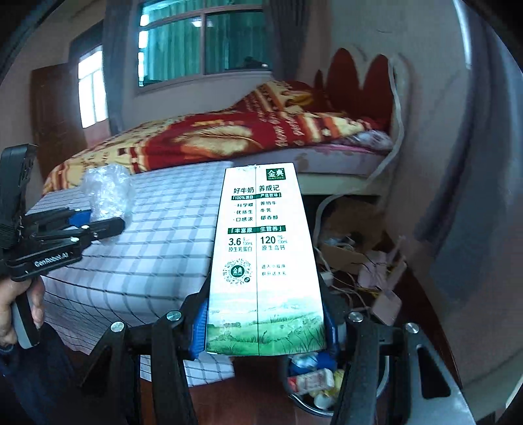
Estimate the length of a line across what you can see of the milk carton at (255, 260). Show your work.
Actual size ≈ 5.1 cm
Opposite edges: (211, 264), (313, 256)
Size in pixels = √((313 − 211)² + (264 − 256)²) = 102 px
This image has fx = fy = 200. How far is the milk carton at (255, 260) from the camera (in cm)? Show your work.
Depth = focal length × actual size ÷ size in pixels = 200 × 5.1 ÷ 102 = 10.0 cm
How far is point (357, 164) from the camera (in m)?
0.741
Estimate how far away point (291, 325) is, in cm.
7.7
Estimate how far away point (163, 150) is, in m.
0.649
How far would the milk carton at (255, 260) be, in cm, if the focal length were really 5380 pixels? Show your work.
Depth = focal length × actual size ÷ size in pixels = 5380 × 5.1 ÷ 102 = 269.0 cm
